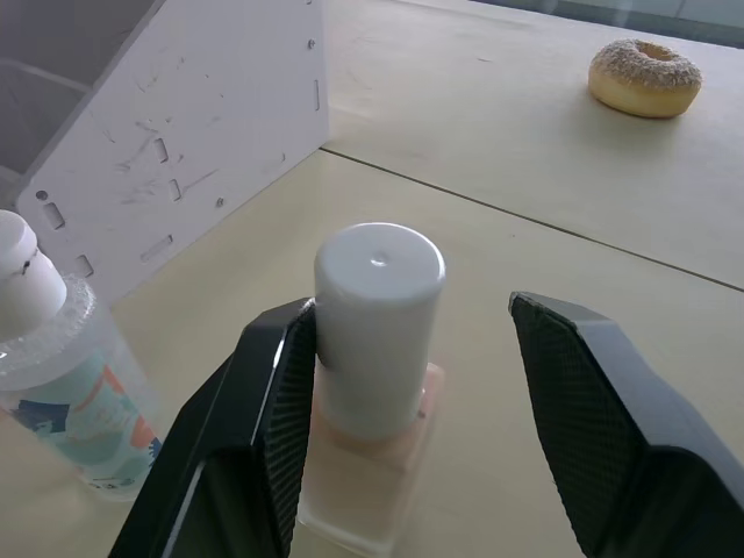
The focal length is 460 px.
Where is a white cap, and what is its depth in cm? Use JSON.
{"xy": [378, 270], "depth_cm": 8.7}
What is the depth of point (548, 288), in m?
0.23
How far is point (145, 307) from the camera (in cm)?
21.2
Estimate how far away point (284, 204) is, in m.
0.28
